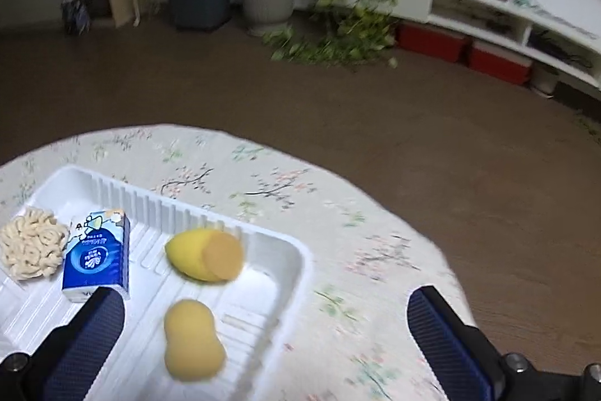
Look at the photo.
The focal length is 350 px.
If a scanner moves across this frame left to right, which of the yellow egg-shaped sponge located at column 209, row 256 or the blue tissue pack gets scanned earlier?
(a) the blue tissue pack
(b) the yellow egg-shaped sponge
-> a
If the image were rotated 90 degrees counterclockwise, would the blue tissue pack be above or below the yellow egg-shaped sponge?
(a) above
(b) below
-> b
